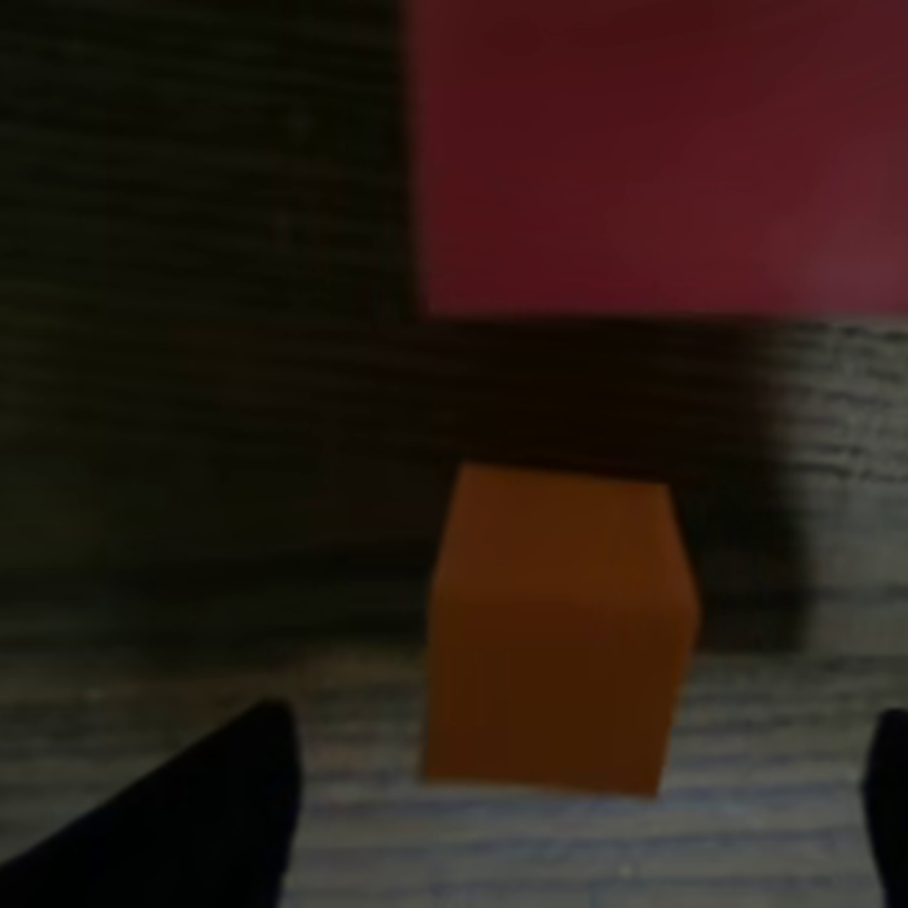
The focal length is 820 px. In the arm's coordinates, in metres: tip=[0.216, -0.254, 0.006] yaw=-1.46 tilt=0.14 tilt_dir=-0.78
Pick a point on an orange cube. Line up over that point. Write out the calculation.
Orange cube: at (551, 629)
Going straight down, the gripper lands at: (568, 672)
Error right in the picture ≈ -0.002 m
Error up in the picture ≈ 0.025 m
Picture right, in the arm's axes = (cos(yaw), sin(yaw)) = (cos(-1.46), sin(-1.46)) = (0.111, -0.994)
Picture up, in the arm's axes = (-sin(yaw), cos(yaw)) = (0.994, 0.111)
Move = error right * picture right + error up * picture up = -0.002 * (0.111, -0.994) + 0.025 * (0.994, 0.111) = (0.025, 0.005) m
New position = tip + move = (0.216, -0.254) + (0.025, 0.005) = (0.241, -0.249) m
Length of the move = sqrt(0.025^2 + 0.005^2) = 0.025 m
Lined up before the move (within 0.02 m)? 0.025 >= 0.02, so no
